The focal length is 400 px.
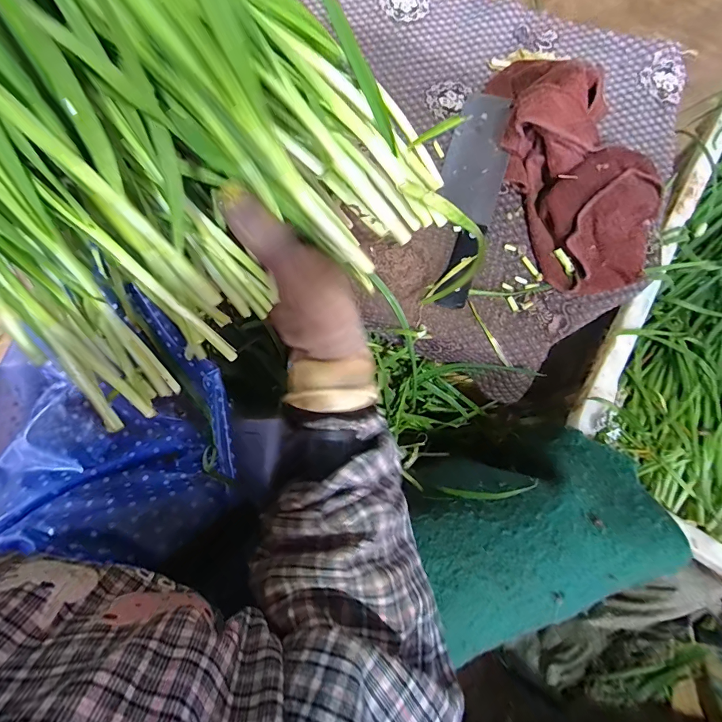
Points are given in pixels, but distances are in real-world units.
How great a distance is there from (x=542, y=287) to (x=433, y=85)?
0.281m

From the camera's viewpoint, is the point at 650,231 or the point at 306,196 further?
the point at 650,231

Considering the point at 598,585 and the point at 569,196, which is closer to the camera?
the point at 598,585

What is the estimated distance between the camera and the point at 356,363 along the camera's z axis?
0.275 meters

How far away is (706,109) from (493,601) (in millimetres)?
650

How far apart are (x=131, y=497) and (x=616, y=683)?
580 millimetres

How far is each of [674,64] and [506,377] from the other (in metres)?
0.440

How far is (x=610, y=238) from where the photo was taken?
0.405 m

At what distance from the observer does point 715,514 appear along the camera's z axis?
1.256 feet

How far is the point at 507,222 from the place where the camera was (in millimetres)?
442

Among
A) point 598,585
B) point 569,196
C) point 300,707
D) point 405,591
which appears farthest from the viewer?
point 569,196

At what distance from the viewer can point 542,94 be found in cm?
38.7

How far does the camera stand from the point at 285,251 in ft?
0.758

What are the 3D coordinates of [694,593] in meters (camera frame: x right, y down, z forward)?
(0.366, 0.256, 0.435)

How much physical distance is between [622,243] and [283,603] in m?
0.444

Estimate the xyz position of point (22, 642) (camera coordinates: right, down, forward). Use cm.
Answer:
(-15.7, 13.1, 18.4)

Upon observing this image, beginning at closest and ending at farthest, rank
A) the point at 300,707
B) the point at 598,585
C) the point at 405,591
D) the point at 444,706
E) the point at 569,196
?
the point at 300,707 → the point at 444,706 → the point at 405,591 → the point at 598,585 → the point at 569,196

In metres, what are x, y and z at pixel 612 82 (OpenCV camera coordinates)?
(0.307, -0.340, 0.484)

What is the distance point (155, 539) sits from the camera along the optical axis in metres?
0.314

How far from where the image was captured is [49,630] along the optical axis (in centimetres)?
19.8

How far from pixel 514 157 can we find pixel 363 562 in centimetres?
43.3

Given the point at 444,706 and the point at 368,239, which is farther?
the point at 368,239

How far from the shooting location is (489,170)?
17.46 inches
